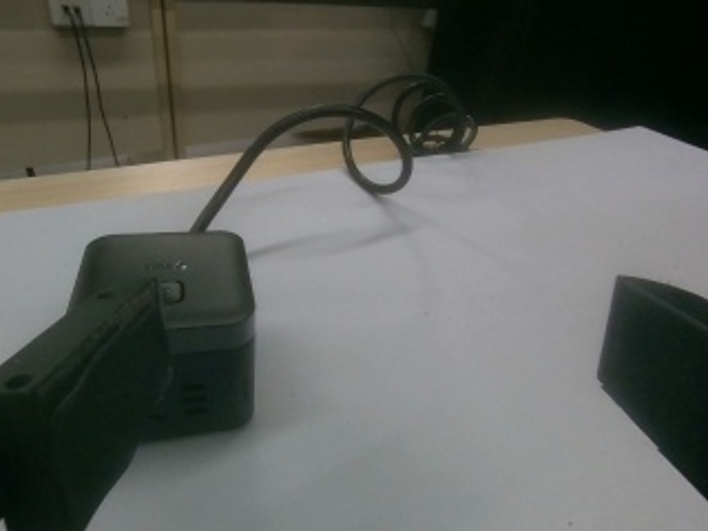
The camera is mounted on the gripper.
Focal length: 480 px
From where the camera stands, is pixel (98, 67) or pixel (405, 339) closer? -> pixel (405, 339)
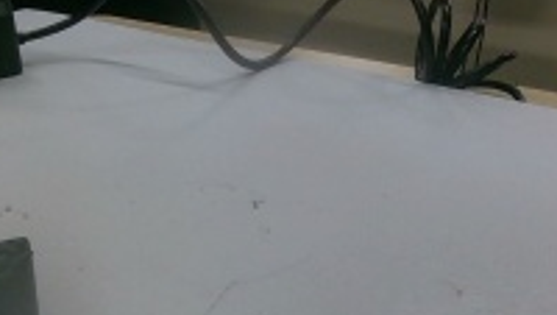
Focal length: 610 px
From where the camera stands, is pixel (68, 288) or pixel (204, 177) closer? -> pixel (68, 288)
